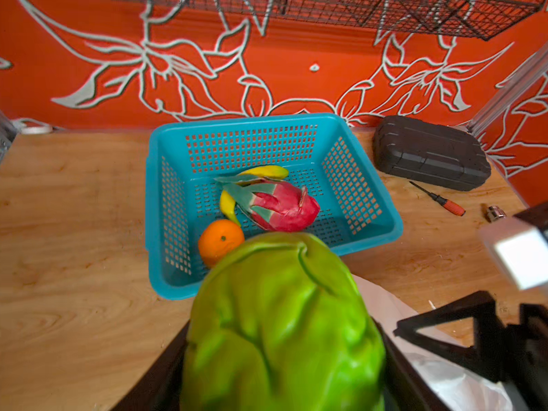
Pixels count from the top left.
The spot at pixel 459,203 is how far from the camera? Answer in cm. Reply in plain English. The spot at pixel 459,203 has a depth from the camera of 52.3 centimeters.
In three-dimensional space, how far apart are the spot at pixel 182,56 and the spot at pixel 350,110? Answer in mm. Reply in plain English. From the spot at pixel 182,56 to the spot at pixel 350,110 it is 407 millimeters.
